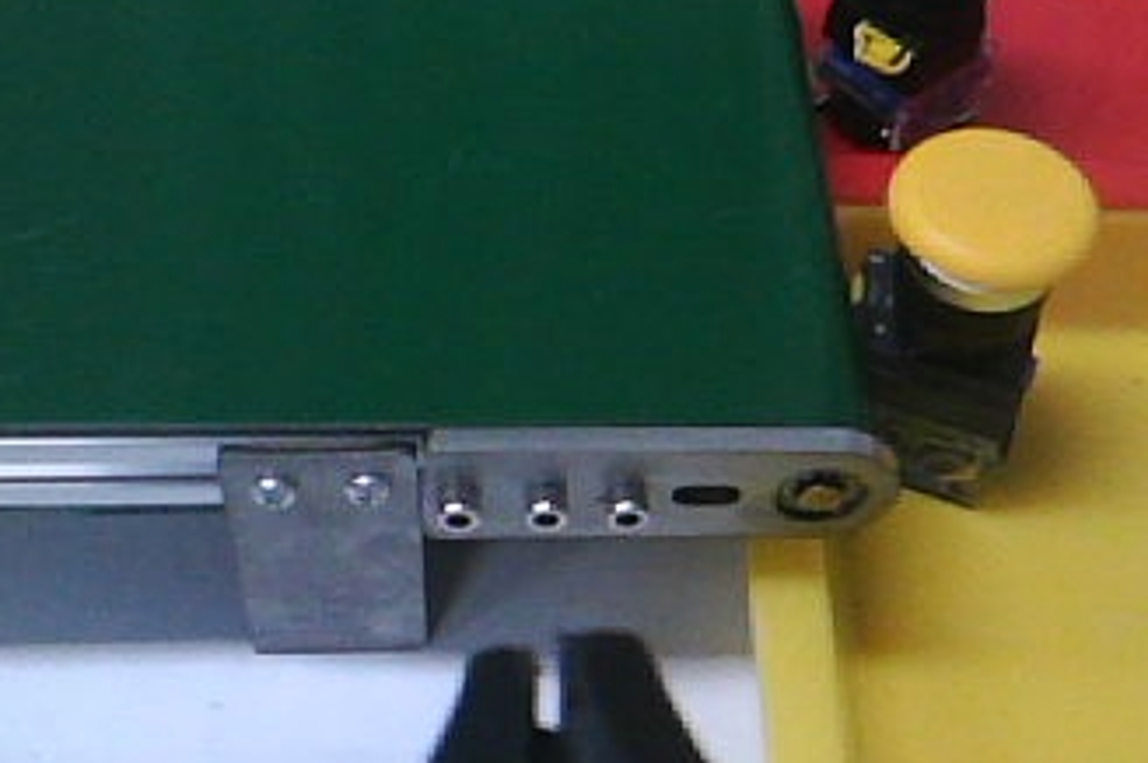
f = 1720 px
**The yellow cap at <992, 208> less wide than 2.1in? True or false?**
True

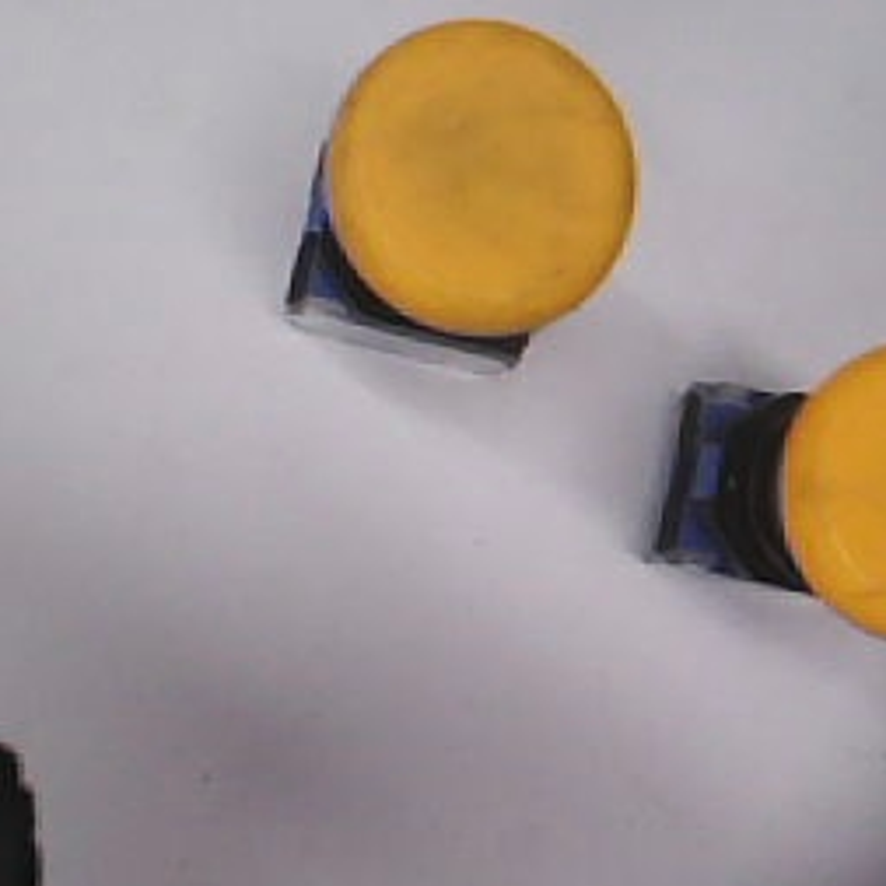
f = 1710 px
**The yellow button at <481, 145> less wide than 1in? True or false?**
False

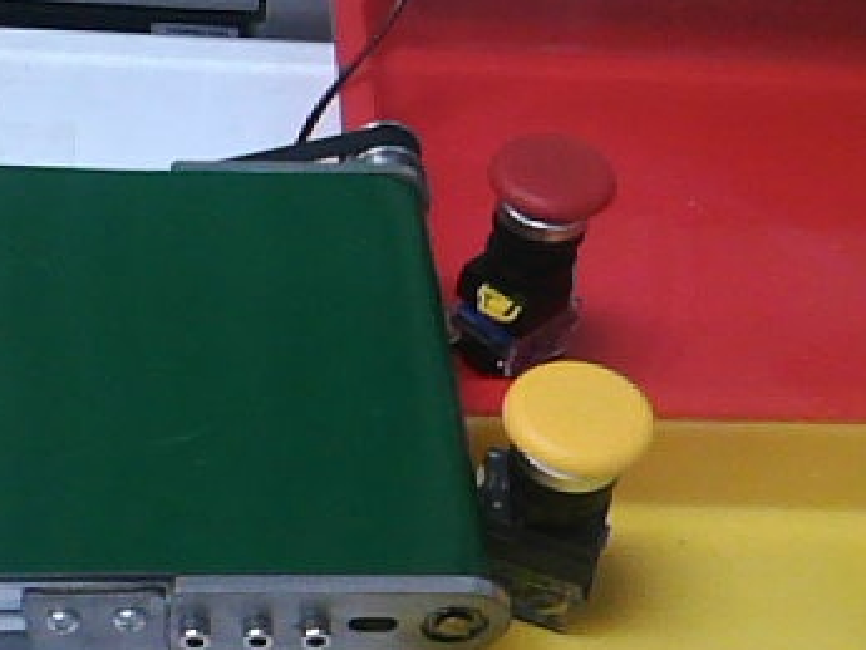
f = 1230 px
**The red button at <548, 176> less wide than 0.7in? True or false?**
False

